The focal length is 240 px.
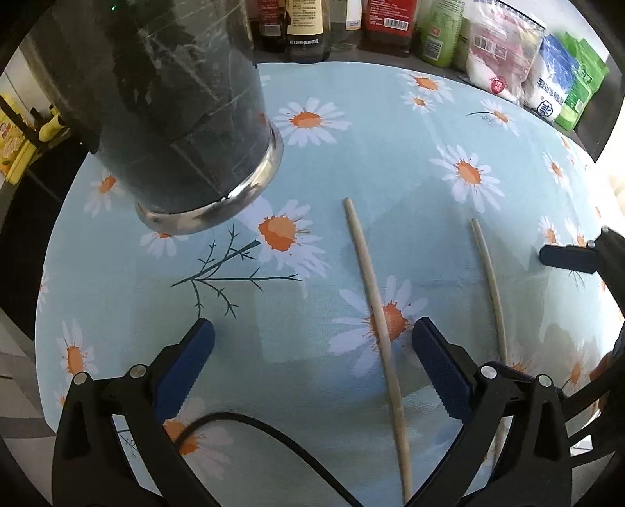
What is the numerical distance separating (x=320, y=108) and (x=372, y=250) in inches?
5.13

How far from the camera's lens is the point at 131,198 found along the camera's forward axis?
14.7 centimetres

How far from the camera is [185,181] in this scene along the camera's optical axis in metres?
0.10

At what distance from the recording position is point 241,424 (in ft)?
0.32

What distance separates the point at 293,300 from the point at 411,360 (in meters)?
0.07

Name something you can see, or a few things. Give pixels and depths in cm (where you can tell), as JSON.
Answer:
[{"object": "black cable", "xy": [277, 434]}, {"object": "round table", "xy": [390, 117], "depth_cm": 17.1}]

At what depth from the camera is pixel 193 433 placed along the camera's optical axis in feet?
0.30

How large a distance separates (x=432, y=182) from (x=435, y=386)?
0.420 feet

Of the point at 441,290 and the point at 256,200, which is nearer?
the point at 441,290

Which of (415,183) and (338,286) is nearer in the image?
(338,286)

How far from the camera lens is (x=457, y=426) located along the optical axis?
9.1 centimetres

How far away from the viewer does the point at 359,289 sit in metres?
0.12

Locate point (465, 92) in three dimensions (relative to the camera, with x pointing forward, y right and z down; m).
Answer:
(0.200, 0.189, -0.199)

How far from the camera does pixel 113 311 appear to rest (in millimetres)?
115

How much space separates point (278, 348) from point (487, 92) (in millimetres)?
392

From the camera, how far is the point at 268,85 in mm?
190

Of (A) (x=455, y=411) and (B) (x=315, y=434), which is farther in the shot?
(B) (x=315, y=434)

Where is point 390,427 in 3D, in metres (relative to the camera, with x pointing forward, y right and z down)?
(0.094, 0.040, 0.089)
